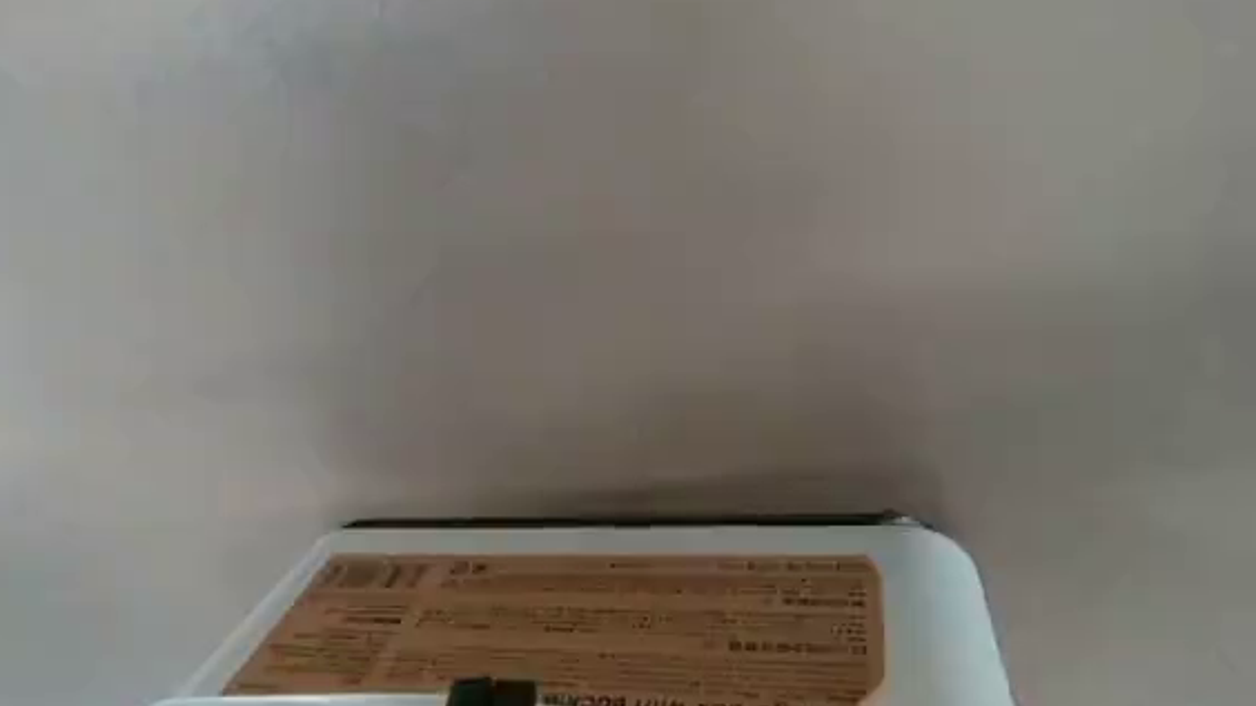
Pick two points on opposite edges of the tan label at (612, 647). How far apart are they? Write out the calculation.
Actual span ≈ 15.3 cm
Edge pixels: (261, 645), (883, 649)
Span in pixels = √((883 − 261)² + (649 − 645)²) = 622 px
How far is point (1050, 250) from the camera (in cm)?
18.5
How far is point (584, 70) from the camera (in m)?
0.193
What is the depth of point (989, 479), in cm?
21.6
